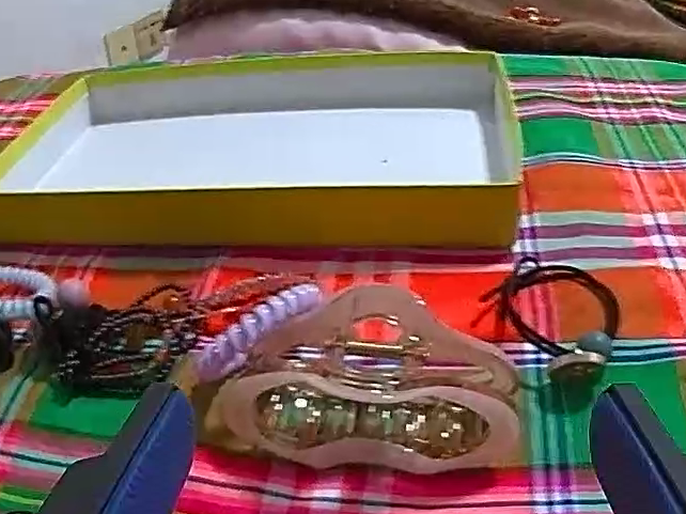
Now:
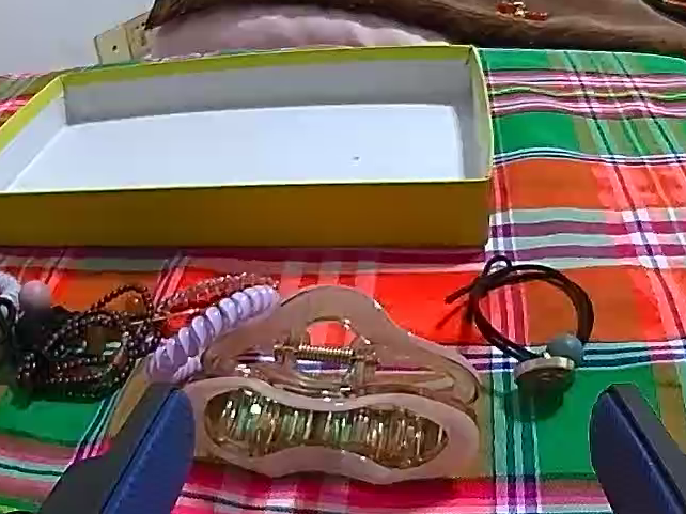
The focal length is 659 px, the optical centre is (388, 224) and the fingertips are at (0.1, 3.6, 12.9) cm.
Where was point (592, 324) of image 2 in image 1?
[619, 322]
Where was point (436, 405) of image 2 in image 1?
[479, 397]
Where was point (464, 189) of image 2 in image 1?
[491, 192]
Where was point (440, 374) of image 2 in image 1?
[481, 368]
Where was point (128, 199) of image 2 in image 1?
[158, 199]
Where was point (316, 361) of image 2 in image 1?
[363, 356]
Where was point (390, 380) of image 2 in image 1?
[435, 374]
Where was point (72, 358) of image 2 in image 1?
[112, 355]
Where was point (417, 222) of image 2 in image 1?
[445, 224]
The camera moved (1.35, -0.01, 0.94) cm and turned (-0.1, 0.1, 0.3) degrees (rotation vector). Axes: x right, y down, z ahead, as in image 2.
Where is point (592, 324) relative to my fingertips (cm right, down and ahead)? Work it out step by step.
Match in image 1: (619, 322)
Lens distortion: too large to triangulate
Depth ≈ 23.2 cm
Right of the camera ≈ 7.5 cm
Down from the camera ≈ 3.7 cm
Offset = (right, down, depth) − fingertips = (7.5, 3.7, 23.2) − (0.1, 3.6, 12.9) = (7.4, 0.1, 10.3) cm
Would closing now pinch that exact spot? no
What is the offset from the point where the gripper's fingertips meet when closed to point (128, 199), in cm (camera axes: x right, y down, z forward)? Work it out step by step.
Match in image 1: (158, 199)
Lens distortion: too large to triangulate
Depth ≈ 27.3 cm
Right of the camera ≈ -11.4 cm
Down from the camera ≈ -1.1 cm
Offset = (right, down, depth) − fingertips = (-11.4, -1.1, 27.3) − (0.1, 3.6, 12.9) = (-11.5, -4.7, 14.4) cm
Would closing now pinch that exact spot? no
